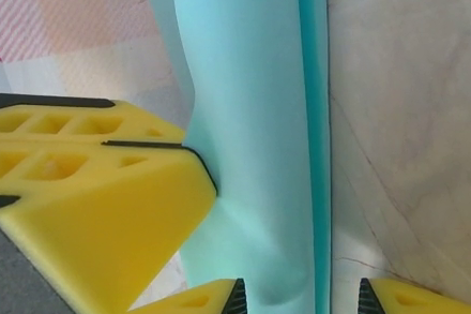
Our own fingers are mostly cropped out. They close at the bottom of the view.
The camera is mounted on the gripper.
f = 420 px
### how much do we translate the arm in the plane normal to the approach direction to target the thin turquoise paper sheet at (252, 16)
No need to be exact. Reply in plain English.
Lining the jaws up with the thin turquoise paper sheet at (252, 16) requires a translation of 10mm to the left and 59mm up.

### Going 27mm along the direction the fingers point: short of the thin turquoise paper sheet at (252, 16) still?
Nope

